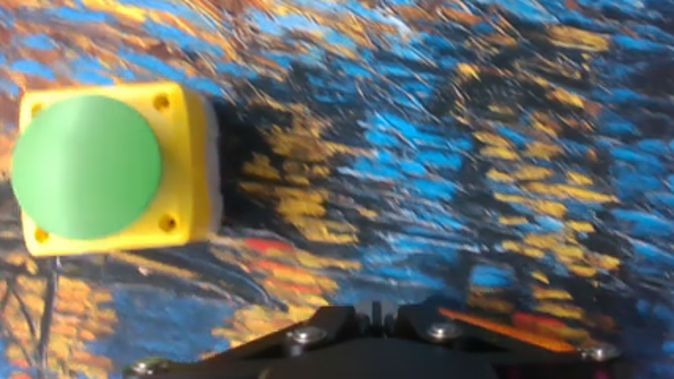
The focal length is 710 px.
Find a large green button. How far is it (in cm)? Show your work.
Pixel: (86, 180)
Endpoints: (11, 168), (161, 168)
Apparent span = 161 − 11 = 150 px
True span ≈ 6.0 cm
Distance from the camera = focal length × true span ÷ apparent span = 710 × 6.0 ÷ 150 = 28.4 cm
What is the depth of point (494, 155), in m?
0.381
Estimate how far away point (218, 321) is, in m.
0.368
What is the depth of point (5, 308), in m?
0.366
